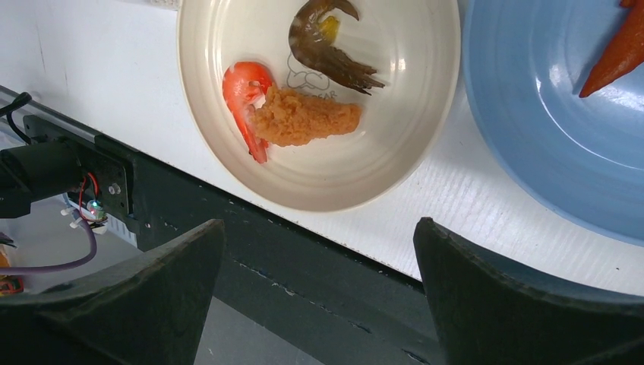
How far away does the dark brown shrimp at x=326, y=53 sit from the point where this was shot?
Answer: about 20.9 cm
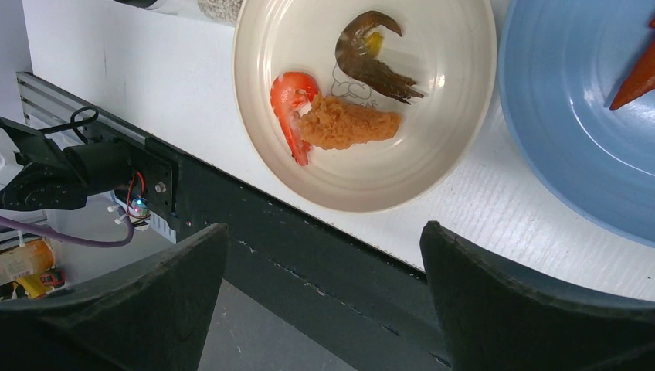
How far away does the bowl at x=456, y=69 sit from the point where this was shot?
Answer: about 20.8 cm
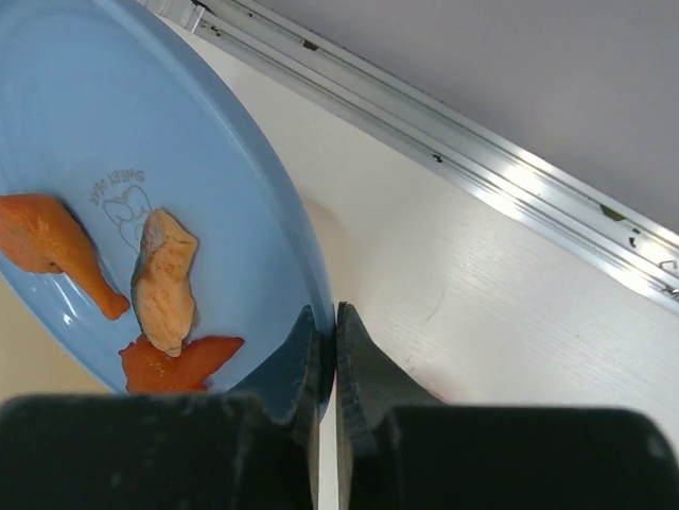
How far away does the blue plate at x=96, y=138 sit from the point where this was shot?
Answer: about 16.2 cm
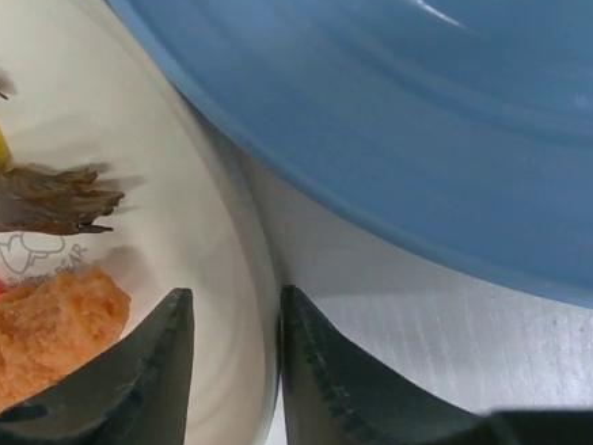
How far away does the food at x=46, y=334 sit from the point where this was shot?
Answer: about 15.6 cm
